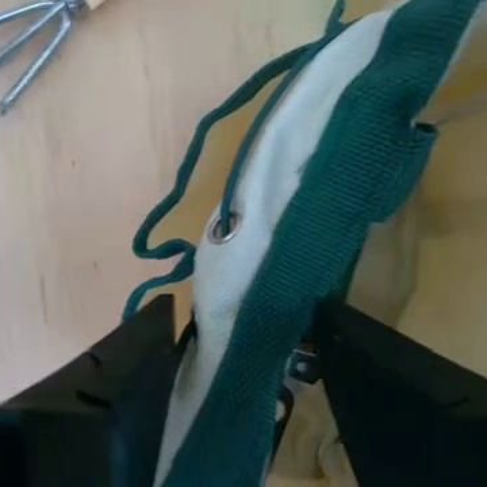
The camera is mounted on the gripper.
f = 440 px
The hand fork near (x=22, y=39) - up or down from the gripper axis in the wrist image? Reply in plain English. As shown by the wrist cam, the gripper reaches the hand fork near (x=22, y=39) in aim by moving up.
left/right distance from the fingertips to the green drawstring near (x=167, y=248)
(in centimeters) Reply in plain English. Seen from the wrist camera, the green drawstring near (x=167, y=248) is offset from the fingertips by 3.0 cm left.
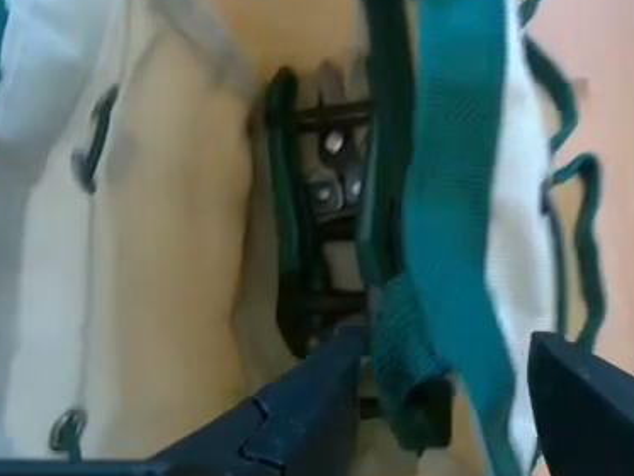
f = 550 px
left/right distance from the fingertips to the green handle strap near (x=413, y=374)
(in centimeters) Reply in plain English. Seen from the wrist camera, the green handle strap near (x=413, y=374) is offset from the fingertips by 0.6 cm left.
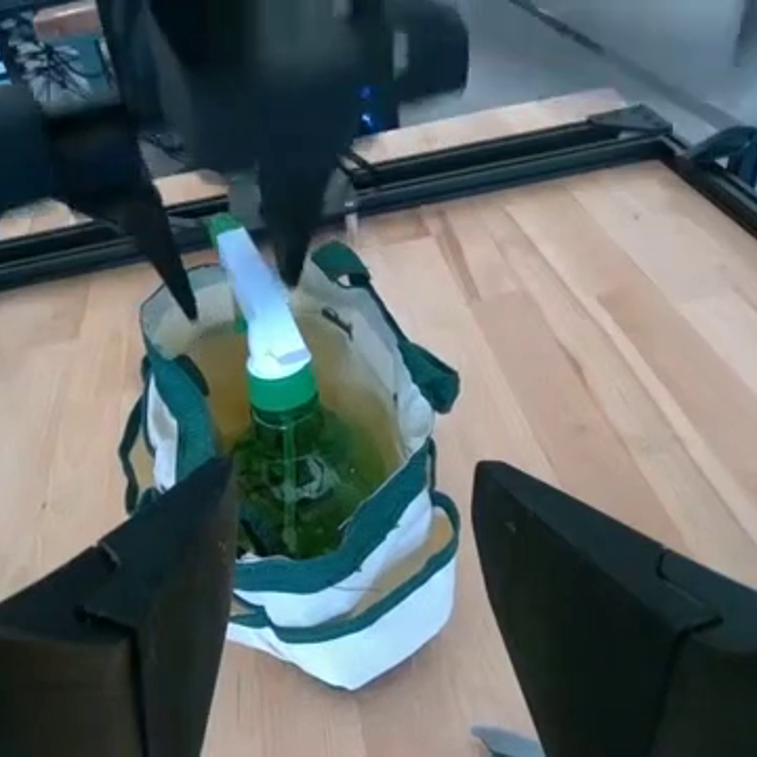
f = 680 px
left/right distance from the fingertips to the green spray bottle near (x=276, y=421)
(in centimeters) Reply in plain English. Seen from the wrist camera, the green spray bottle near (x=276, y=421) is offset from the fingertips by 2.1 cm left.
